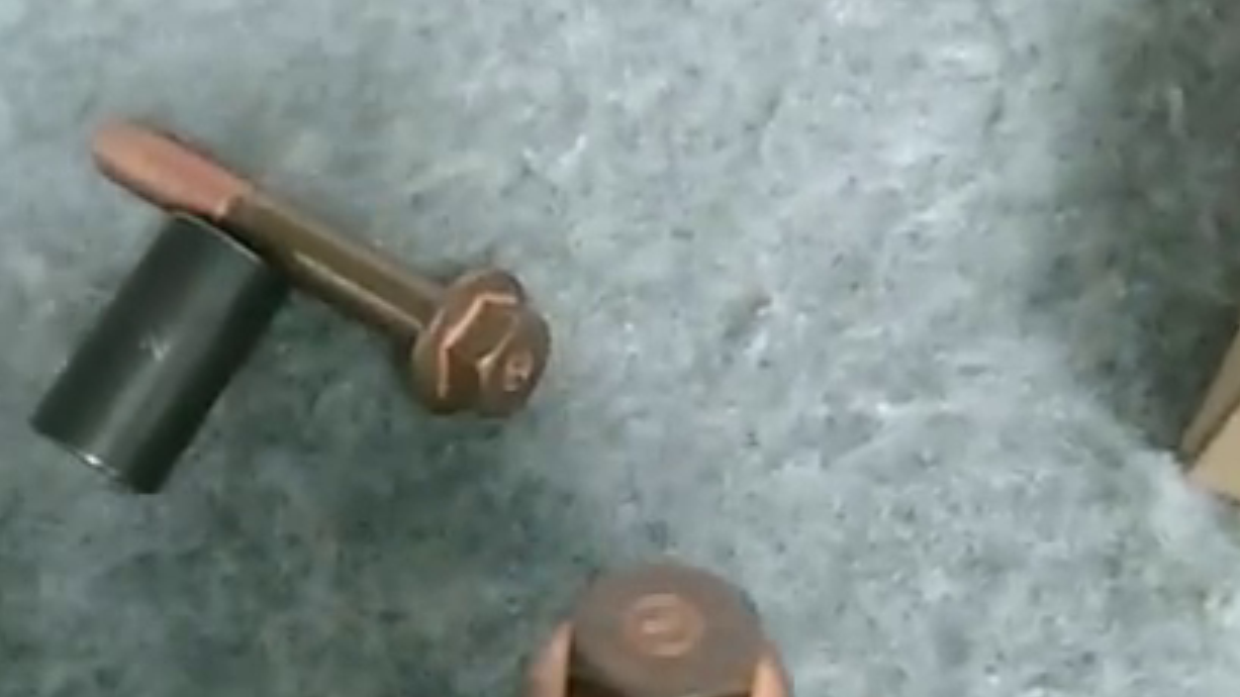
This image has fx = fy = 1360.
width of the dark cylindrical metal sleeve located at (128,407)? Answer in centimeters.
1.7 centimeters.
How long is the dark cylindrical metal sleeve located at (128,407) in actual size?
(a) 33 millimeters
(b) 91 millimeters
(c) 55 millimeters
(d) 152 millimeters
(a)
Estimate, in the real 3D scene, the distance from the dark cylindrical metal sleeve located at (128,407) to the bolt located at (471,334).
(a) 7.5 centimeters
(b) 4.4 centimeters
(b)
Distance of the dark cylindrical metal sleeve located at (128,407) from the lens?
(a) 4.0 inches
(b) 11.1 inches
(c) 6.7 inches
(c)
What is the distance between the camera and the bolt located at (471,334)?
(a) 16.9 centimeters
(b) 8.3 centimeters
(a)
